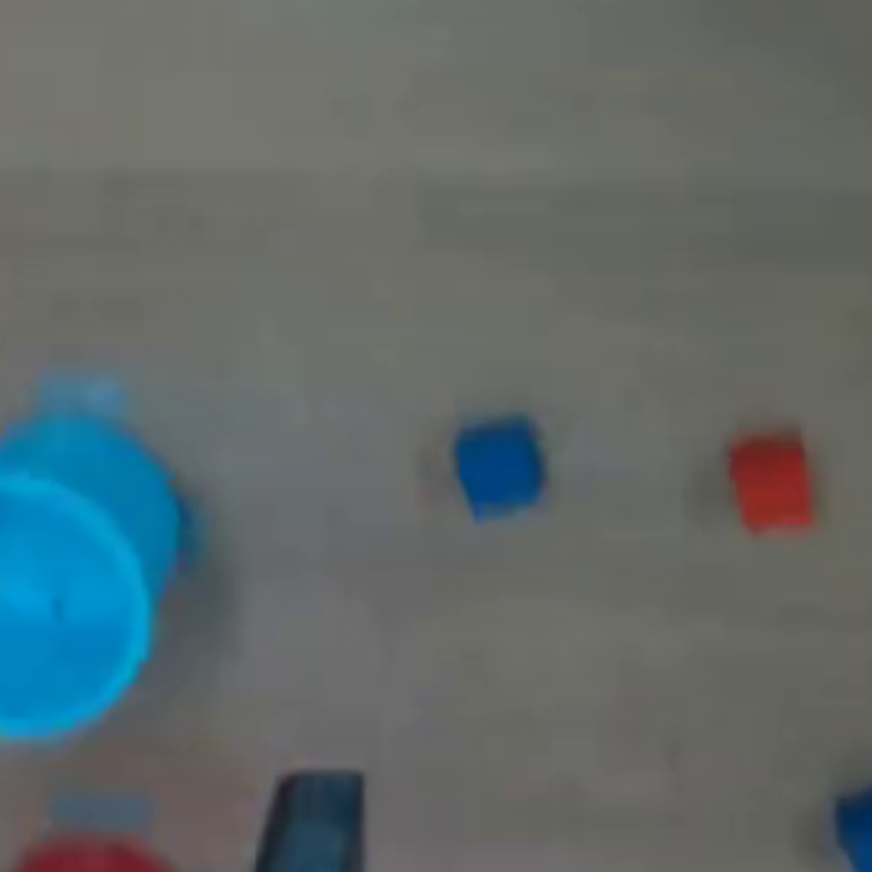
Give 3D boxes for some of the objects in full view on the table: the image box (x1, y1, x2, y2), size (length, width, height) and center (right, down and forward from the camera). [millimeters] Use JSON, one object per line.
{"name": "red cube", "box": [727, 432, 815, 534], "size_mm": [27, 25, 27], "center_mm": [119, 15, 619]}
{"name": "blue cube", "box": [454, 415, 545, 520], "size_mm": [29, 28, 28], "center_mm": [25, 8, 626]}

